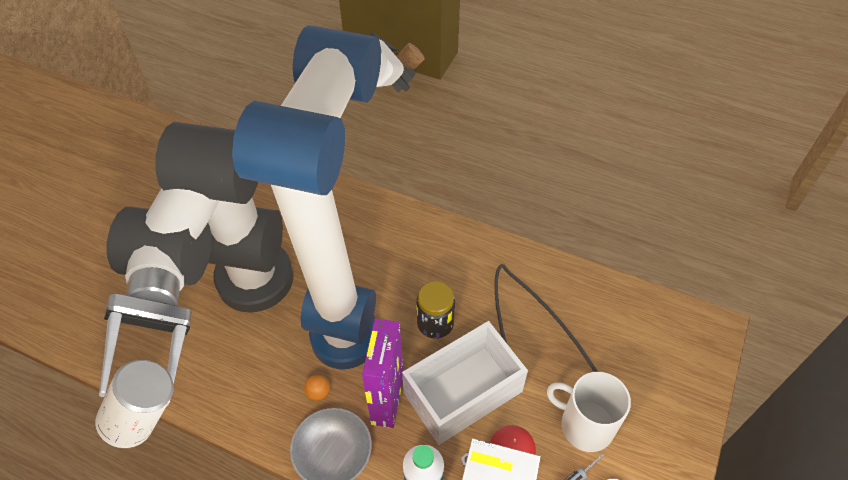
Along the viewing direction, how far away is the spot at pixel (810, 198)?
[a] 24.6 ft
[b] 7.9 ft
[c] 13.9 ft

[b] 7.9 ft

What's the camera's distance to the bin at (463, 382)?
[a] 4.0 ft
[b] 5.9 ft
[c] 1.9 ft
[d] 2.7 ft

[a] 4.0 ft

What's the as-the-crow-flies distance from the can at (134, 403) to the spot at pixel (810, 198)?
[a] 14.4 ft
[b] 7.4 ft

[b] 7.4 ft

